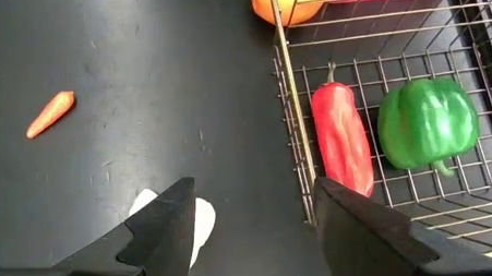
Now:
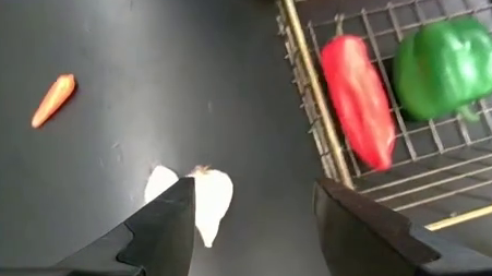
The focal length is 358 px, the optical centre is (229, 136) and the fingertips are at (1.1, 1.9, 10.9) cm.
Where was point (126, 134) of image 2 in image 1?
[118, 154]
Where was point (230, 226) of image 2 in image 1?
[212, 252]
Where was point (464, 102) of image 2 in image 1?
[440, 156]
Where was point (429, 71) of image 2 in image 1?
[410, 124]
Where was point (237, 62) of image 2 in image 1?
[232, 96]
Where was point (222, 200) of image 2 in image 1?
[204, 228]
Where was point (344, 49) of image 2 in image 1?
[333, 96]
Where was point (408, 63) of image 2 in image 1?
[391, 115]
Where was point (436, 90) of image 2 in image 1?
[416, 142]
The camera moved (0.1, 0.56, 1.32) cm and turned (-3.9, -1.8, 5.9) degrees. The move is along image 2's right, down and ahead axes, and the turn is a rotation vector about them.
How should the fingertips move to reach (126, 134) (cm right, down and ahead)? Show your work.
In image 1: (118, 154)
Lens distortion: small
Corrected for the turn = (118, 154) rotated by (3.9, 1.8, -5.9) degrees = (132, 140)
Parallax in x = 132 - 126 = 6 px, too small to triangulate
Depth by eye ~ 32.9 cm
Right of the camera = (x - centre x) * depth / focal length = (126 - 229) * 32.9 / 358 = -9.5 cm
Down from the camera = (y - centre y) * depth / focal length = (134 - 136) * 32.9 / 358 = -0.2 cm
From the fingertips = (right, down, depth) - fingertips = (-9.5, -0.2, 32.9) - (1.1, 1.9, 10.9) = (-10.6, -2.1, 22.0) cm
Would the fingertips close on that exact spot? no
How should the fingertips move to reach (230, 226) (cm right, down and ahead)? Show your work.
In image 1: (212, 252)
Lens distortion: small
Corrected for the turn = (212, 252) rotated by (3.9, 1.8, -5.9) degrees = (234, 226)
Parallax in x = 234 - 230 = 4 px, too small to triangulate
Depth by eye ~ 31.9 cm
Right of the camera = (x - centre x) * depth / focal length = (230 - 229) * 31.9 / 358 = 0.1 cm
Down from the camera = (y - centre y) * depth / focal length = (226 - 136) * 31.9 / 358 = 8.0 cm
From the fingertips = (right, down, depth) - fingertips = (0.1, 8.0, 31.9) - (1.1, 1.9, 10.9) = (-1.0, 6.1, 21.0) cm
Would the fingertips close on that exact spot? no
